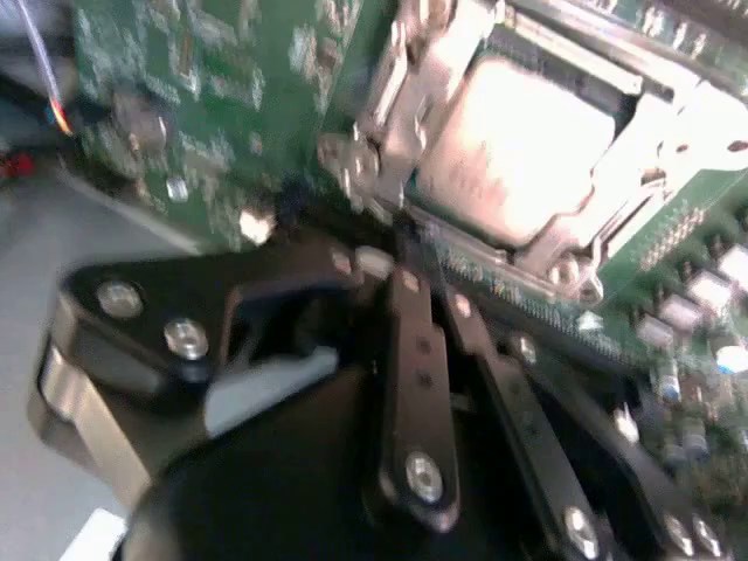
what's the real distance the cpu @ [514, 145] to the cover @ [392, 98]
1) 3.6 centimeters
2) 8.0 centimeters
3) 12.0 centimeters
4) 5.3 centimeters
1)

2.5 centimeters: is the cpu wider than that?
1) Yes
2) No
1)

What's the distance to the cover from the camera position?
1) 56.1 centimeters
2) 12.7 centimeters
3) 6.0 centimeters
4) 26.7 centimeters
2)

